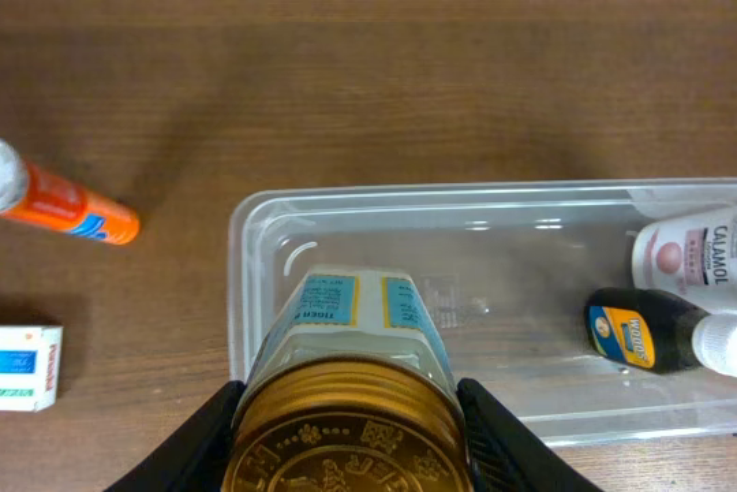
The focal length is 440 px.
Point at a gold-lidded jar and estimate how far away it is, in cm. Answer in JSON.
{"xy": [350, 425], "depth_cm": 6.8}
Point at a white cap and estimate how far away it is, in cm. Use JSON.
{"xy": [734, 340], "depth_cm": 21.5}
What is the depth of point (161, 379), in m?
0.302
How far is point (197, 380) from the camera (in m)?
0.303
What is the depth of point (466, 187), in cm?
22.9
